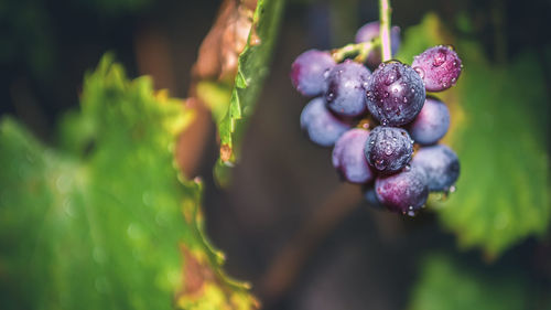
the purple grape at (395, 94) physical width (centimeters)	1.6
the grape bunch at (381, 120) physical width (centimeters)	5.1
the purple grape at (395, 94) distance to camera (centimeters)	19.1
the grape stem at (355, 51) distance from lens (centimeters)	22.2
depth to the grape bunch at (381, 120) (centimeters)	19.7
